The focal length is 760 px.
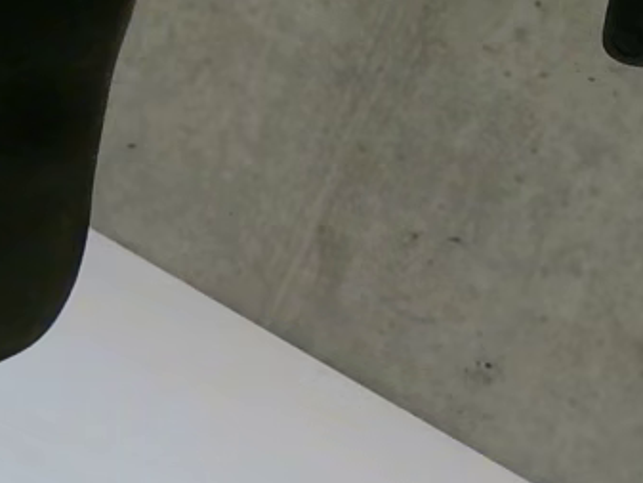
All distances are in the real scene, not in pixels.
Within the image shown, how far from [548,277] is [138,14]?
0.48m

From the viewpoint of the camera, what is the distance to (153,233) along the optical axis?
2.618ft

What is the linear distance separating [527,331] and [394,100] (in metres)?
0.24

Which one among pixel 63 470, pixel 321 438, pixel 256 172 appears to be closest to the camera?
pixel 63 470

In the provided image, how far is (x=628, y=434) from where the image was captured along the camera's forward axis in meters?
0.63

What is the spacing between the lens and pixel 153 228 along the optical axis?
0.80 metres

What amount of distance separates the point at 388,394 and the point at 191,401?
207 millimetres

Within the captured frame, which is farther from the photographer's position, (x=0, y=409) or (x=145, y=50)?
(x=145, y=50)

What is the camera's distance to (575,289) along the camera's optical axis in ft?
2.07

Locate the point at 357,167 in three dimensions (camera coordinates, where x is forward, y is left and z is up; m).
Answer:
(0.700, -0.035, 0.069)

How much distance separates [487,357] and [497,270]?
81 millimetres

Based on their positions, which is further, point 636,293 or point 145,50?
point 145,50

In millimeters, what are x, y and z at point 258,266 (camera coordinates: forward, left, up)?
(754, 60, -25)

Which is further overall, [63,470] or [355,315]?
[355,315]

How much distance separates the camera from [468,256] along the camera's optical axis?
26.26 inches

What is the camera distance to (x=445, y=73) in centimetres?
65.6

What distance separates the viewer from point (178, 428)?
545 mm

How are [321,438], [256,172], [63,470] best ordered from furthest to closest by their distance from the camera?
[256,172], [321,438], [63,470]

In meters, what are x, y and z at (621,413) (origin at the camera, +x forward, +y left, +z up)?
(0.627, -0.260, -0.150)

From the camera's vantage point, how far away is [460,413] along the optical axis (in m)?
0.69

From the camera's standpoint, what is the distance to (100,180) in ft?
2.68

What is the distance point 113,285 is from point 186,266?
0.09 meters

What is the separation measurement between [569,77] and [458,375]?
0.28m
